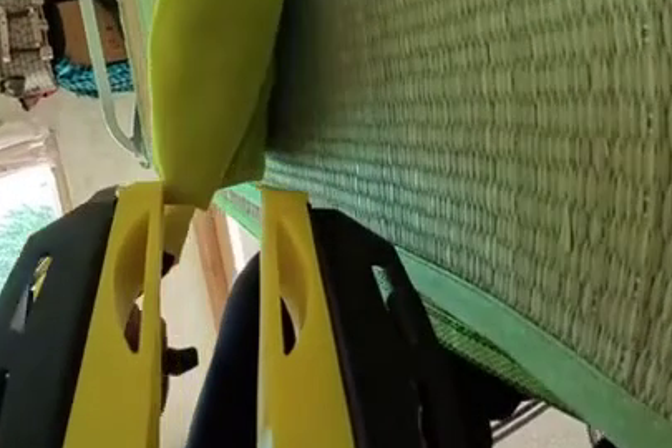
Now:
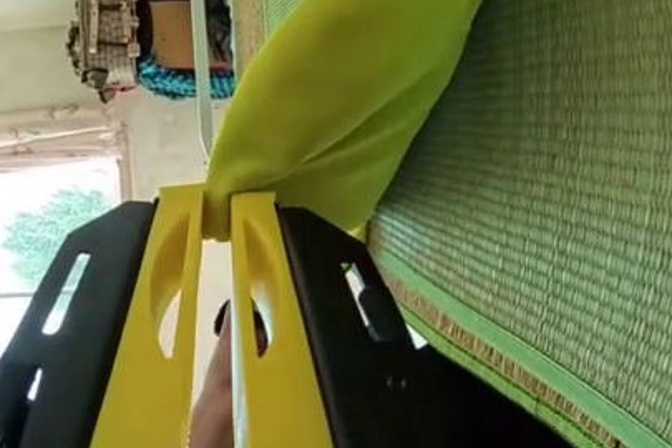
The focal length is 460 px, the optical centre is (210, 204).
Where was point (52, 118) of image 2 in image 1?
out of view
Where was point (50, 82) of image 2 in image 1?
out of view
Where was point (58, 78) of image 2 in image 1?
out of view
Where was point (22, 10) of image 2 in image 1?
out of view
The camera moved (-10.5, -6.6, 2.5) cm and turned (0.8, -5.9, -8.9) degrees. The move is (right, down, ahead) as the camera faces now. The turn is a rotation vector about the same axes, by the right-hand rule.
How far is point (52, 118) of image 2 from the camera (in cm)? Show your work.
In image 1: out of view, so can't triangulate
Depth ≈ 357.0 cm
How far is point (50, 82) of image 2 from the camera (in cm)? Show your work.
In image 1: out of view, so can't triangulate
Depth ≈ 355.2 cm
